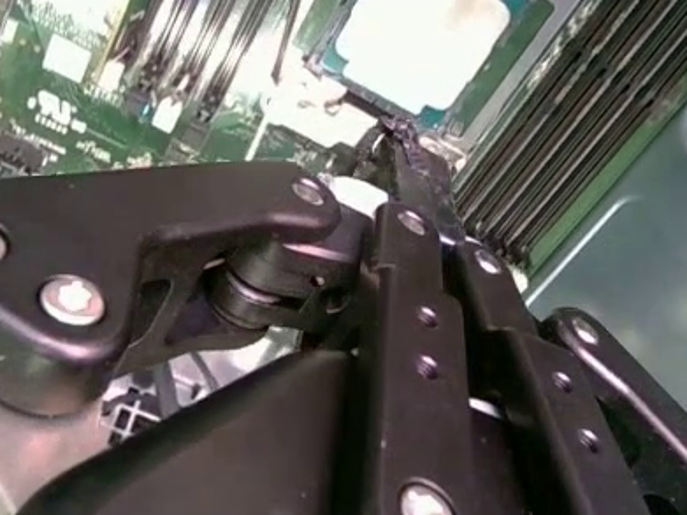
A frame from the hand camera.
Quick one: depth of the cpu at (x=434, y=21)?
Approx. 211 mm.
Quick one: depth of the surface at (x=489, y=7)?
Approx. 209 mm.
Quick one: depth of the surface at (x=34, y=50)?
Approx. 229 mm.
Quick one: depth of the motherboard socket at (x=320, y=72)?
Approx. 225 mm.
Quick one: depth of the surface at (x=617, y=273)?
Approx. 231 mm.
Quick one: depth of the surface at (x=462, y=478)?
Approx. 72 mm.
